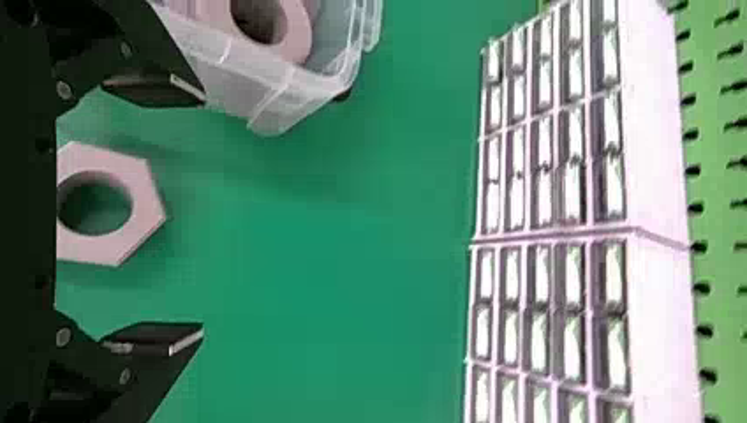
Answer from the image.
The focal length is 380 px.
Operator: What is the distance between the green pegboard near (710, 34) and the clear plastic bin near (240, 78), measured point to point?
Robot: Approximately 0.601 meters.
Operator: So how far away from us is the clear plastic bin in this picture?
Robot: Approximately 0.308 meters.
